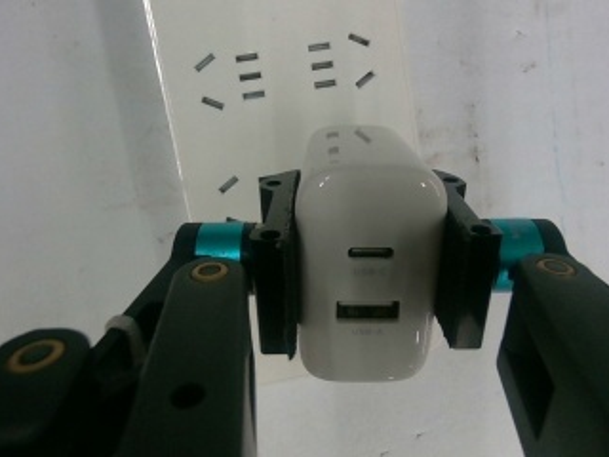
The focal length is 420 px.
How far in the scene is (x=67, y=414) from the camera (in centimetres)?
5.0

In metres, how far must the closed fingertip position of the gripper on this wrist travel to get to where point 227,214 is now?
0.06

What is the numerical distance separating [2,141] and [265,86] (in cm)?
11.1

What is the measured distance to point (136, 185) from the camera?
175 millimetres

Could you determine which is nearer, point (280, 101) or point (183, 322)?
point (183, 322)

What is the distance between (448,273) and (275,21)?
105 mm

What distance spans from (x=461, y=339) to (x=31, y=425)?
0.246 feet

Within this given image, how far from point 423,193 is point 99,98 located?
0.470 ft

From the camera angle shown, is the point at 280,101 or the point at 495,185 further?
the point at 495,185

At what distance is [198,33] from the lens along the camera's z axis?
0.461 feet

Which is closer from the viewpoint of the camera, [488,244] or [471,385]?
[488,244]

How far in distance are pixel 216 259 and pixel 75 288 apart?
0.13 meters

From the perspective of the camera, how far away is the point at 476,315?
0.08 m

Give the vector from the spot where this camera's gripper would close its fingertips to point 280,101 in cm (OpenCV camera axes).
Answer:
(-2.3, -5.1, 3.3)

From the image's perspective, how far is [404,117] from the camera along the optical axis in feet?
0.48

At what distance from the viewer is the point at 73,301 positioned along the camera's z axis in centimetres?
17.9

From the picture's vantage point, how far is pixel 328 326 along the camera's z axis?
96mm

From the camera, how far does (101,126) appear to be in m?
0.17

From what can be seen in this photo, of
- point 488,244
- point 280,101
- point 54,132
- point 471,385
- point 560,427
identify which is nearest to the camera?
point 560,427

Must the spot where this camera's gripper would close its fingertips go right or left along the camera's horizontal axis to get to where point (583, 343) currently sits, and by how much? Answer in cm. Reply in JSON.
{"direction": "right", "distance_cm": 2.4}

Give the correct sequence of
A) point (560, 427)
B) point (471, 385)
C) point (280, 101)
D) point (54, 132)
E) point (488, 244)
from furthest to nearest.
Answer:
point (471, 385) → point (54, 132) → point (280, 101) → point (488, 244) → point (560, 427)

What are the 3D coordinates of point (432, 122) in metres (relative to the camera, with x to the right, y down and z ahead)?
(0.056, -0.046, 0.178)

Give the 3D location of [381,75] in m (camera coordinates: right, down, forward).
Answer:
(0.028, -0.054, 0.145)

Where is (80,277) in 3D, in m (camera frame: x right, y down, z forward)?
(-0.094, 0.020, 0.178)

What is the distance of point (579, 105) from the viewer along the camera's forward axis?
0.594ft

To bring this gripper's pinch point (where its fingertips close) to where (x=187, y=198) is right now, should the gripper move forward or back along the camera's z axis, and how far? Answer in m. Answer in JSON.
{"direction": "forward", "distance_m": 0.036}
